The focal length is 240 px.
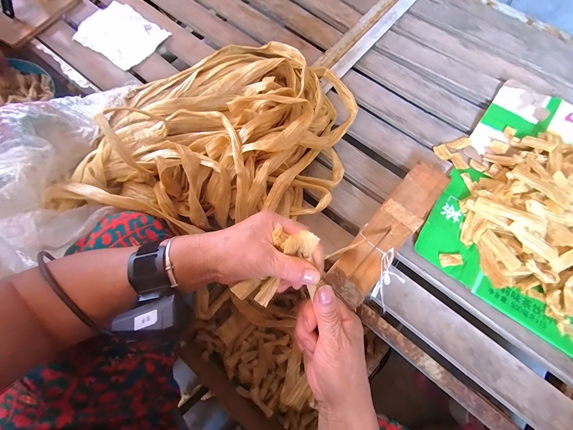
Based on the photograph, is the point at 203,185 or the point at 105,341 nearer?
the point at 105,341

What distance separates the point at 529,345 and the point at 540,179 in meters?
0.237

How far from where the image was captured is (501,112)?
0.438 metres

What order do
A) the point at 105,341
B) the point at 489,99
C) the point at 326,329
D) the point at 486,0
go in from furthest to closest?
the point at 486,0 > the point at 489,99 > the point at 105,341 > the point at 326,329

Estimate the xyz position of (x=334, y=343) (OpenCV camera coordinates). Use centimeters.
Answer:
(4.4, 11.9, 22.5)

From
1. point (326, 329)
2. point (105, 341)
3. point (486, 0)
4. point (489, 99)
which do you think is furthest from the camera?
point (486, 0)

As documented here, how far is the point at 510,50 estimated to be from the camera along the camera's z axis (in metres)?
0.514

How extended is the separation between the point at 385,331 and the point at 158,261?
30.9cm

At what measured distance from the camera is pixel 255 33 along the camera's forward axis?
51.9cm

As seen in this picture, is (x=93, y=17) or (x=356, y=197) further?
(x=93, y=17)

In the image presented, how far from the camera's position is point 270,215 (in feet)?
0.805

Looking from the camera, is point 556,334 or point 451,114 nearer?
point 556,334

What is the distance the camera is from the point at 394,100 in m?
0.482

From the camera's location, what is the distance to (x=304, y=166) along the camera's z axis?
0.392 m

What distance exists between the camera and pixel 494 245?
1.171 feet

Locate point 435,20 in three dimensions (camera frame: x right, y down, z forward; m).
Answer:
(0.339, -0.443, 0.552)

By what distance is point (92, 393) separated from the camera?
0.296m

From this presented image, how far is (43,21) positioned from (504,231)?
920 millimetres

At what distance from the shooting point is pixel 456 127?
45.7 centimetres

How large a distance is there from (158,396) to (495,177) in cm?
63.6

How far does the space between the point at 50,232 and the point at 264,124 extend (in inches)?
13.26

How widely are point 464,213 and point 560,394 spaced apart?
0.255 metres

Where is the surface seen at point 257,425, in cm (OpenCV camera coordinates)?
(-5.3, 38.2, 43.9)
